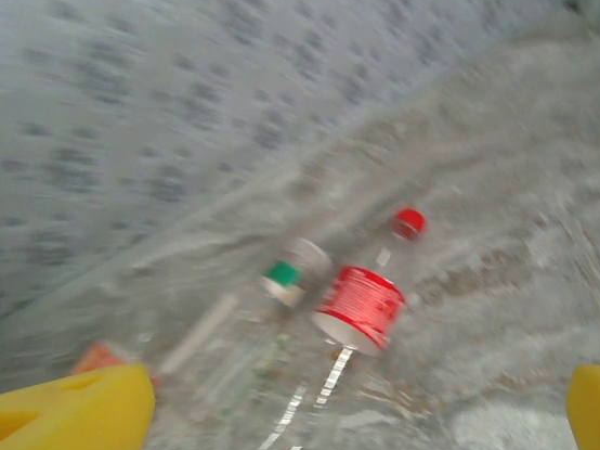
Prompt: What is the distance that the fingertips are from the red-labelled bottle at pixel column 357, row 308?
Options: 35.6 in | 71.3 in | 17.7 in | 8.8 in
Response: 8.8 in

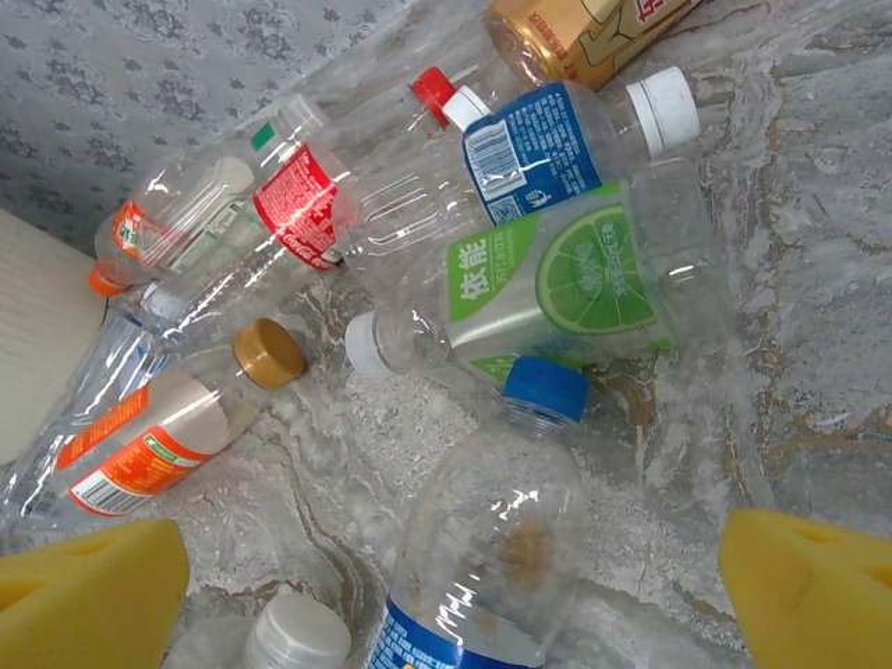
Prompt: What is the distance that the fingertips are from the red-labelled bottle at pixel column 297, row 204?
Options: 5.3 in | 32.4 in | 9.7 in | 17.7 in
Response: 9.7 in

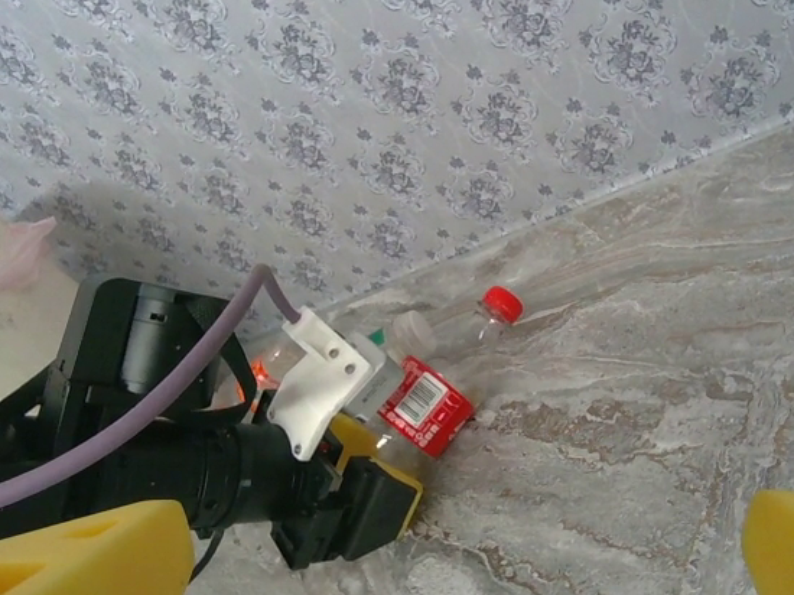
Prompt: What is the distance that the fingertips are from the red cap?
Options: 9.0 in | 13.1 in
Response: 13.1 in

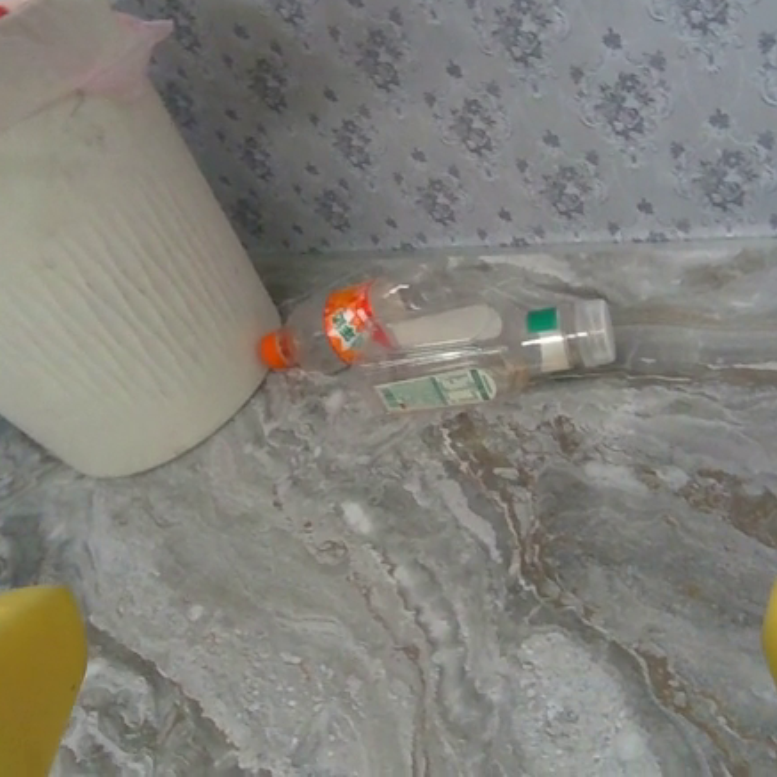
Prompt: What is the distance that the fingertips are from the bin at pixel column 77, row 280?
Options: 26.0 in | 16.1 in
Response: 16.1 in

